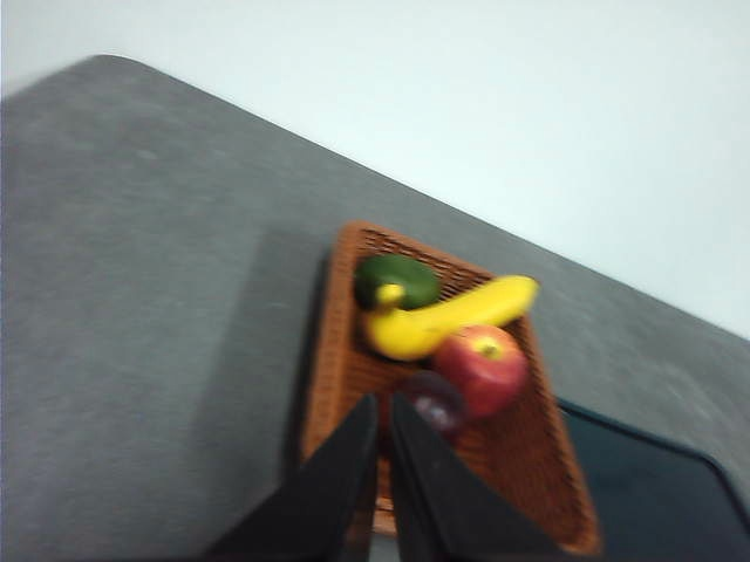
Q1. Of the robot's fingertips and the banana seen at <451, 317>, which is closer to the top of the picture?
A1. The banana seen at <451, 317> is nearer the top of the picture than the robot's fingertips.

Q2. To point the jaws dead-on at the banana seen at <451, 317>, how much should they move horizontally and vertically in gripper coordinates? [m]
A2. Move the gripper 0.056 m to the right and 0.113 m down.

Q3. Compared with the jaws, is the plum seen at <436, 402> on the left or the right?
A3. Right, as far as I can tell.

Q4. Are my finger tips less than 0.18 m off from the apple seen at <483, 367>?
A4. No

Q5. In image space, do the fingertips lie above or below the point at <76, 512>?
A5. The fingertips appear above the point at <76, 512> in the image.

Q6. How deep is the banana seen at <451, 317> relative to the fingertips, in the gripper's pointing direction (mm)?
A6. 302 mm in the pointing direction.

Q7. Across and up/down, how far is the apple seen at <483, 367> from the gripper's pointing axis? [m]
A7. In the end effector's frame, pointing the fingers straight at the apple seen at <483, 367> calls for a shift of 0.072 m to the right and 0.125 m down.

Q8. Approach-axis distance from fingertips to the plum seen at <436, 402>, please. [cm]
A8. About 19.0 cm.

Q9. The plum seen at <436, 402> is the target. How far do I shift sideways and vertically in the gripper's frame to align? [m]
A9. The sideways and vertical offset from the gripper's axis to the plum seen at <436, 402> is 0.033 m to the right and 0.122 m down.

